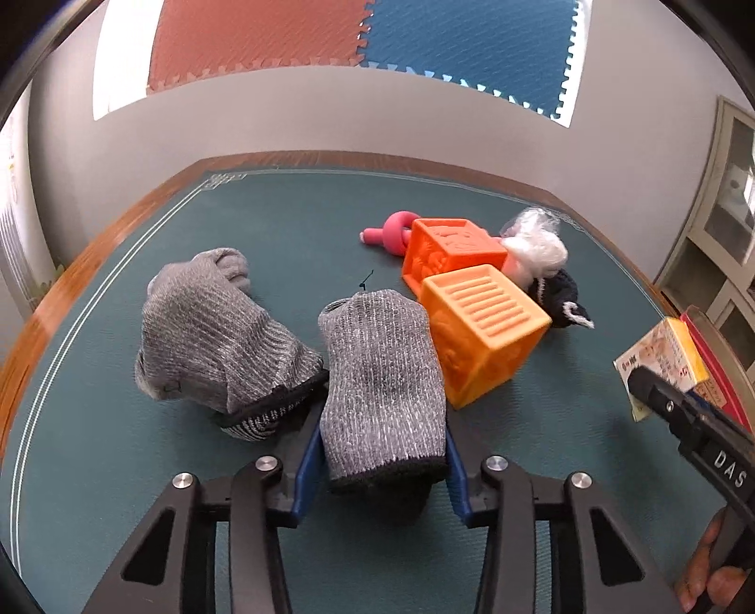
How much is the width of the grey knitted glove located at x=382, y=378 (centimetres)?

4.2 centimetres

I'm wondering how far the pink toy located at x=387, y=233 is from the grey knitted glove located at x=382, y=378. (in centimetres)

17.3 centimetres

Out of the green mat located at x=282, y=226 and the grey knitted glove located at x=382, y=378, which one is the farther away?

the green mat

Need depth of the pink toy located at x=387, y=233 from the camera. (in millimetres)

241 millimetres

